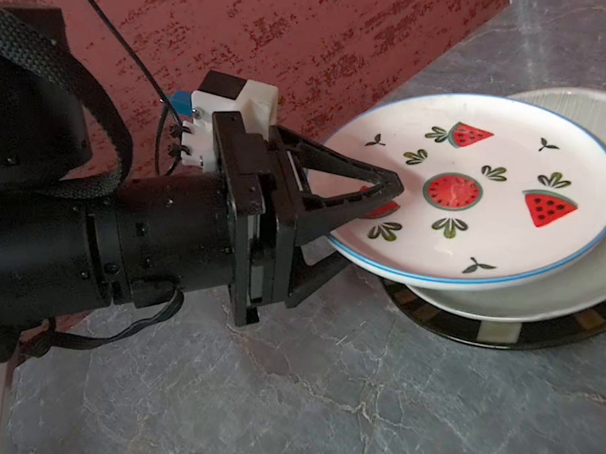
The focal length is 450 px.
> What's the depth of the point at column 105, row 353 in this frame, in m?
It's about 0.447 metres away.
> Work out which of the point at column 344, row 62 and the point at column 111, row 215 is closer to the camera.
The point at column 111, row 215 is nearer.
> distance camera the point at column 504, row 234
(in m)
Estimated at 0.242 metres.
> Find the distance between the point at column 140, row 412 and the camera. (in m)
About 0.378 metres from the camera.
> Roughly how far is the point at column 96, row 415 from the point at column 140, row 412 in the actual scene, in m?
They're about 0.043 metres apart.
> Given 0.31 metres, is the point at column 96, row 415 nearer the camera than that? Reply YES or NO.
NO.
